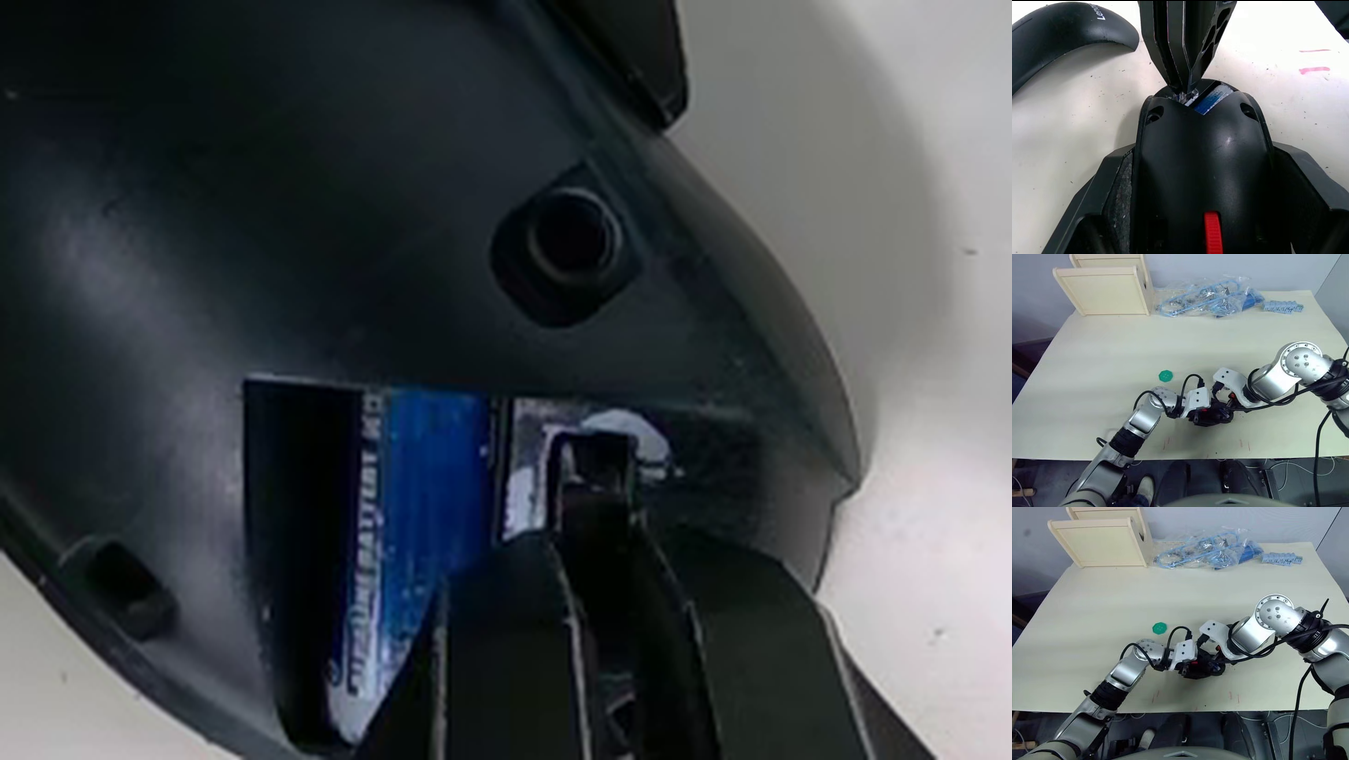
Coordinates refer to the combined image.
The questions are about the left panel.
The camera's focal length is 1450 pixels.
| camera depth of the blue battery at (396, 551) | 11.0 centimeters |
| camera depth of the point at (396, 607) | 11.0 centimeters |
| camera depth of the point at (942, 82) | 11.6 centimeters |
| camera depth of the point at (366, 311) | 9.5 centimeters |
| camera depth of the point at (216, 511) | 10.1 centimeters |
| camera depth of the point at (233, 580) | 10.2 centimeters |
| camera range to the point at (442, 348) | 9.5 centimeters |
